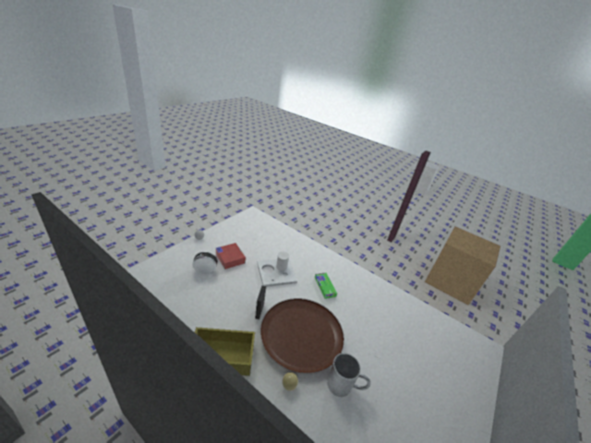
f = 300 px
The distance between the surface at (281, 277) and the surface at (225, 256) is 0.226 meters.
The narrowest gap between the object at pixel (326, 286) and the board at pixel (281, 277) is 0.075 meters.
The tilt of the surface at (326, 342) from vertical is 90 deg.
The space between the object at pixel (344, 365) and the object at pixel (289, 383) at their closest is 0.084 meters.
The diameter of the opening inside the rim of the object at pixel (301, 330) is 0.258 meters.
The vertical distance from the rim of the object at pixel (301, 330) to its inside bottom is 0.019 meters.
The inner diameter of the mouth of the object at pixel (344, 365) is 0.067 meters.
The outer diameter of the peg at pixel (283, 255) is 0.045 meters.
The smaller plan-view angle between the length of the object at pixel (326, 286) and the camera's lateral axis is 73 deg.
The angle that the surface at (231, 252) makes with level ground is 0 deg.
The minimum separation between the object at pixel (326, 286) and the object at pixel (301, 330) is 0.049 meters.
